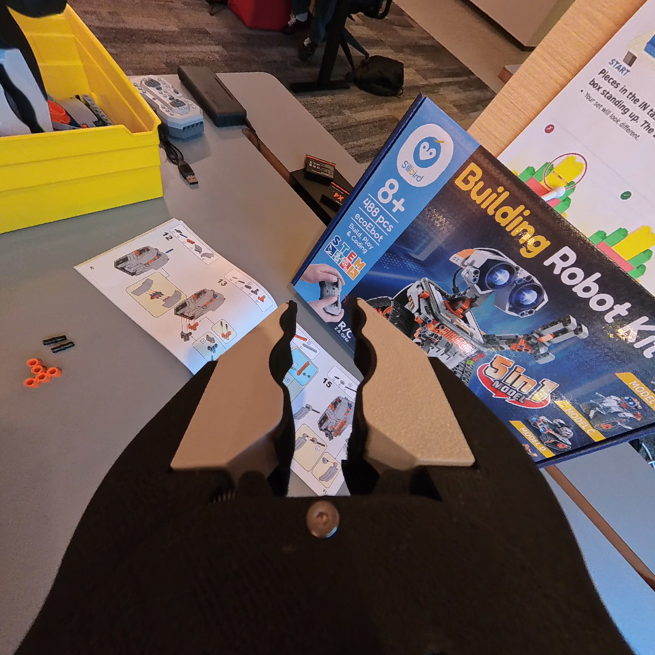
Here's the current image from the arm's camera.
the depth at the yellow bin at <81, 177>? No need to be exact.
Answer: 29 centimeters.
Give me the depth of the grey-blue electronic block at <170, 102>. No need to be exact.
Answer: 40 centimeters.
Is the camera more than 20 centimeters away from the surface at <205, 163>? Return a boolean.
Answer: True
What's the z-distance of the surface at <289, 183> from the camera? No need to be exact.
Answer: 49 centimeters.
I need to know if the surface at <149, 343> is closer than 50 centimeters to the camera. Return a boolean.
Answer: True
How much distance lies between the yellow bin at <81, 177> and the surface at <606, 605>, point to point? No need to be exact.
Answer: 76 centimeters.
